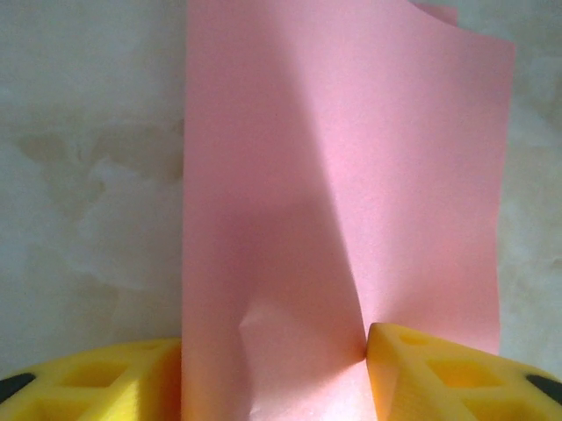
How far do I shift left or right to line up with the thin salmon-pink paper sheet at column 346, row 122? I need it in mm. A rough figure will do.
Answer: Right by 18 millimeters
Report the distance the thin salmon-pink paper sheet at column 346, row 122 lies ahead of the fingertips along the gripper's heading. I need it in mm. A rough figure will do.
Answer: 23 millimeters
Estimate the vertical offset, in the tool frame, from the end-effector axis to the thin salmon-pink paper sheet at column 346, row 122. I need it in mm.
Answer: Up by 54 millimeters
